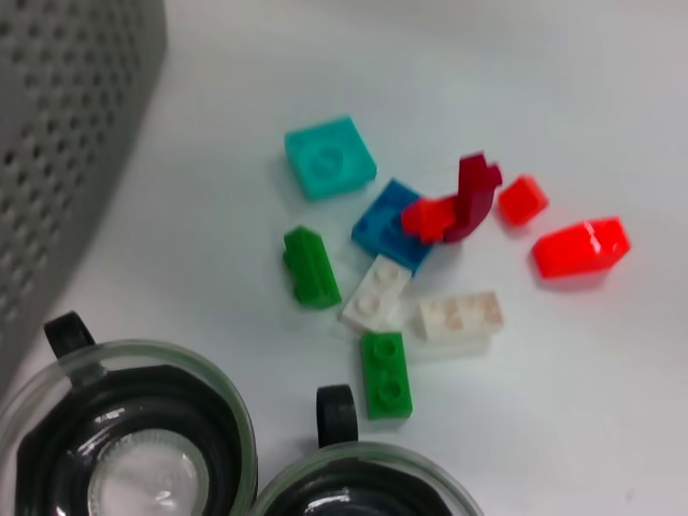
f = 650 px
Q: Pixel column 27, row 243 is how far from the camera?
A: In this image, the depth of pixel column 27, row 243 is roughly 0.210m.
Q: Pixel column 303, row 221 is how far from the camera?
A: In this image, the depth of pixel column 303, row 221 is roughly 0.280m.
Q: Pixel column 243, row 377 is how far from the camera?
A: In this image, the depth of pixel column 243, row 377 is roughly 0.246m.
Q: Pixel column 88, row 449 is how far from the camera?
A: In this image, the depth of pixel column 88, row 449 is roughly 0.220m.
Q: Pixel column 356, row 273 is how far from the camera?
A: In this image, the depth of pixel column 356, row 273 is roughly 0.271m.
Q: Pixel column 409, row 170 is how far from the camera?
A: In this image, the depth of pixel column 409, row 170 is roughly 0.297m.
